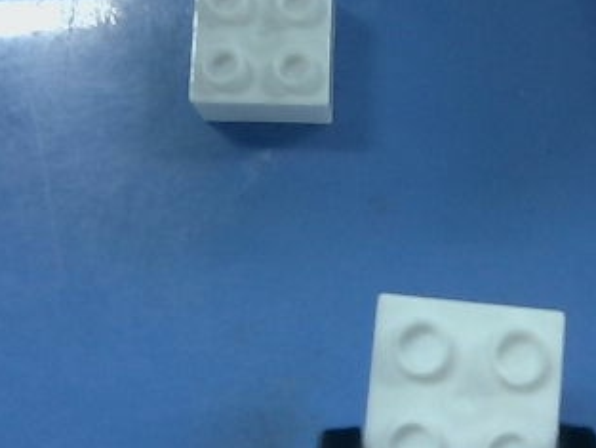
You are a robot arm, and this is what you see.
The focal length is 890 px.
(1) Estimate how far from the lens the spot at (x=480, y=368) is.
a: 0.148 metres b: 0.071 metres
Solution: a
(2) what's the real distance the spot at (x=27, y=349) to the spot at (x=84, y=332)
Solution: 0.013 metres.
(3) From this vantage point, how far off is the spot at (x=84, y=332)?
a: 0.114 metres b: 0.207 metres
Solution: b
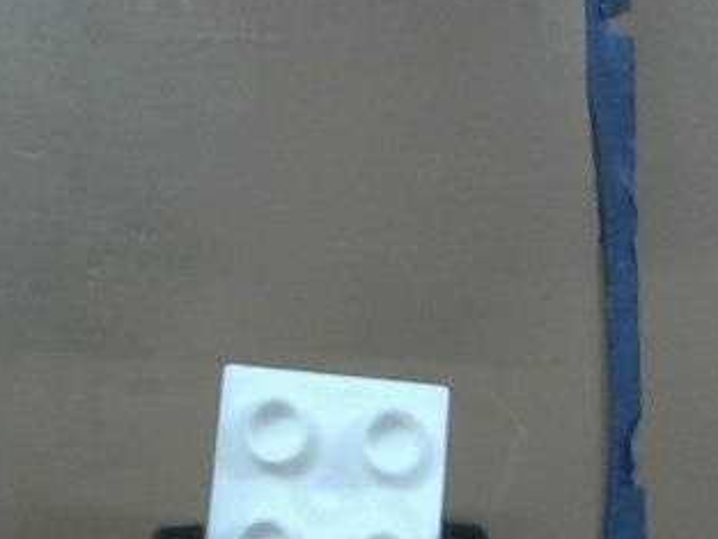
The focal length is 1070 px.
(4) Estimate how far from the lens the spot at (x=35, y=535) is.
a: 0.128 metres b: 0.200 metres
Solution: b
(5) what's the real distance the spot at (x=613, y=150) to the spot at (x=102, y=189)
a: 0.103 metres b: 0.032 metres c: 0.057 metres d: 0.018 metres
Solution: a
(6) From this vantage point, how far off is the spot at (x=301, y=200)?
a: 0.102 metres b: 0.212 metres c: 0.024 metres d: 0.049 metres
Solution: b
